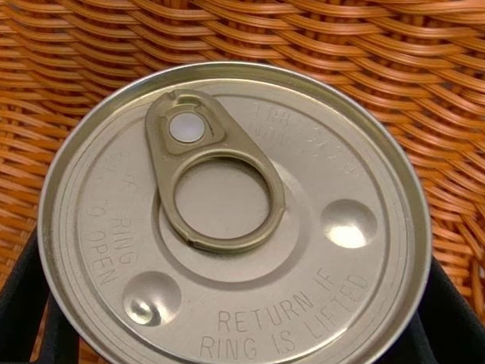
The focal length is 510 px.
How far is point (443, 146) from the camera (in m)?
0.177
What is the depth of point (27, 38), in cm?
19.0
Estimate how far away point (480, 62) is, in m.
0.151
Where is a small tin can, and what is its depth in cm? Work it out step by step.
Position in the image: (235, 214)
Opposite edges: (53, 294), (414, 174)
Apparent span = sqrt((414 - 53)^2 + (294 - 174)^2) = 380 px
Physical span: about 6.6 cm
Depth = focal length * physical span / apparent span = 510 * 6.6 / 380 = 8.9 cm
